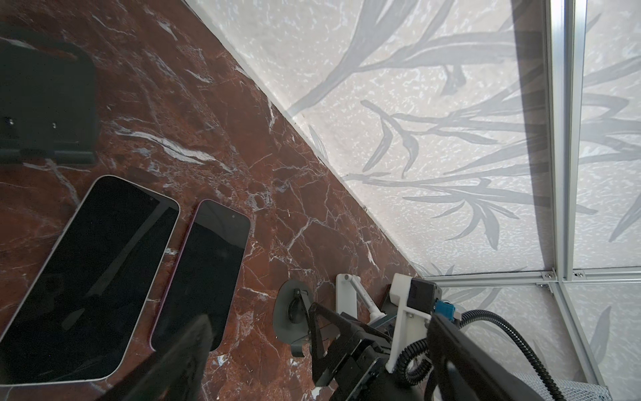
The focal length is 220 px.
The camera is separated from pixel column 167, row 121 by two hundred sixty-three millimetres.
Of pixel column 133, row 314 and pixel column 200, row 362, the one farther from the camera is pixel column 133, row 314.
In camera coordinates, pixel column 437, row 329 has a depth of eighty-six millimetres.
